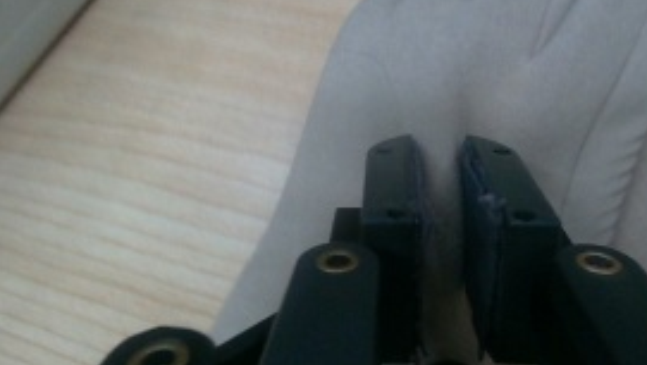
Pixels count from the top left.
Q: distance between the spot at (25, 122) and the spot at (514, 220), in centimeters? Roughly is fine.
18 centimeters

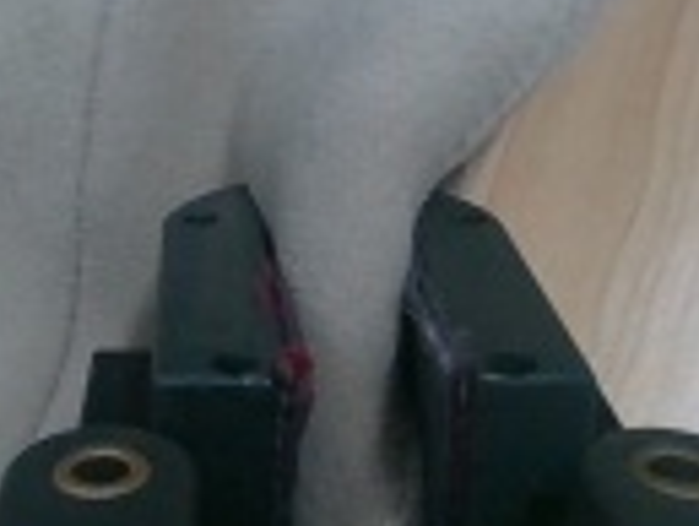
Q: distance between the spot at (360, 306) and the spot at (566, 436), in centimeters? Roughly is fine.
2 centimeters

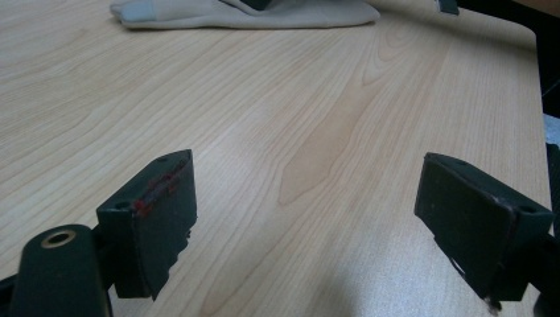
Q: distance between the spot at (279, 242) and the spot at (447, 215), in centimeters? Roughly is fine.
7 centimeters

